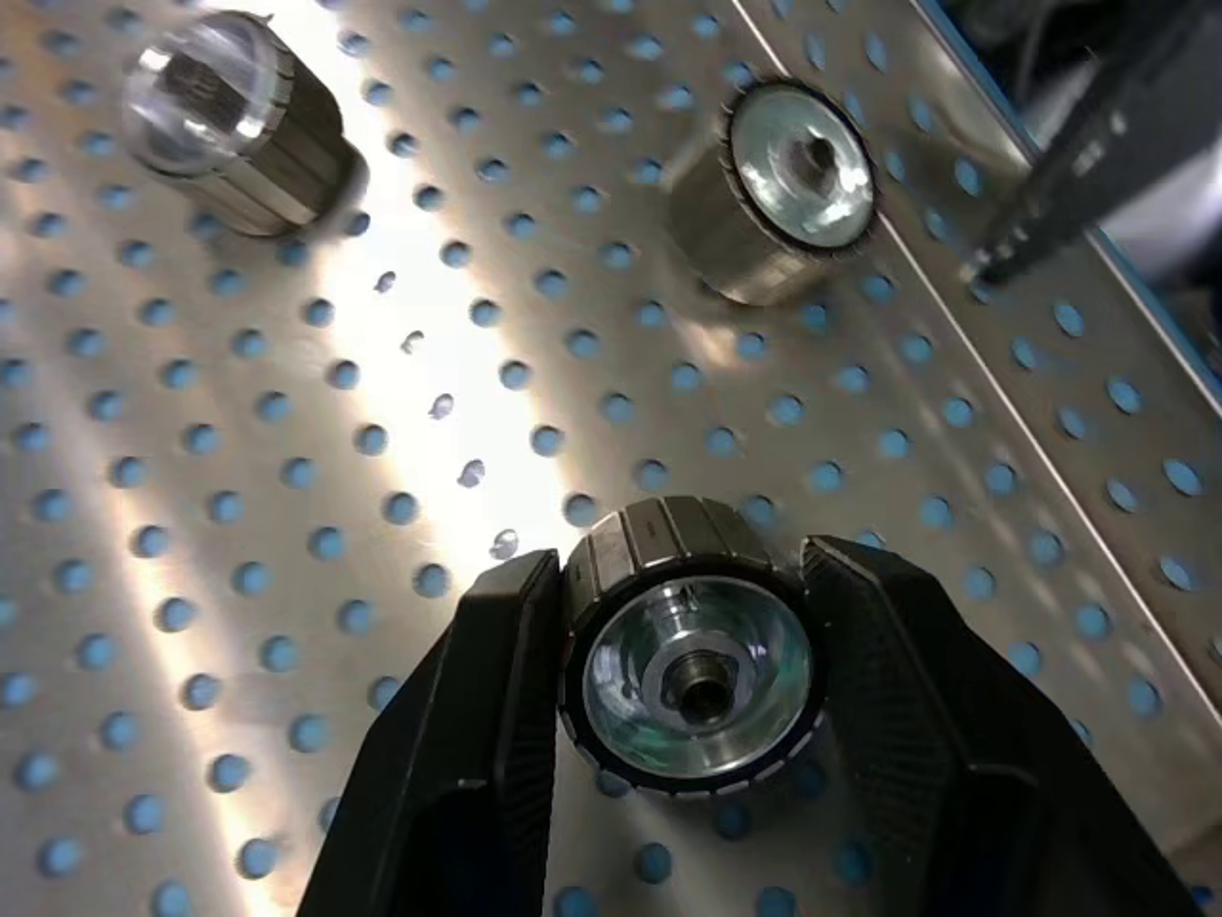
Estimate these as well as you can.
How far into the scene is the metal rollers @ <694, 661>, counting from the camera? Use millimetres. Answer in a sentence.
The camera sees the metal rollers @ <694, 661> at a depth of 97 millimetres.
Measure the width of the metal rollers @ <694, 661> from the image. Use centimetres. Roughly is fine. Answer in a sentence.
Side to side, the width of the metal rollers @ <694, 661> is about 3 centimetres.
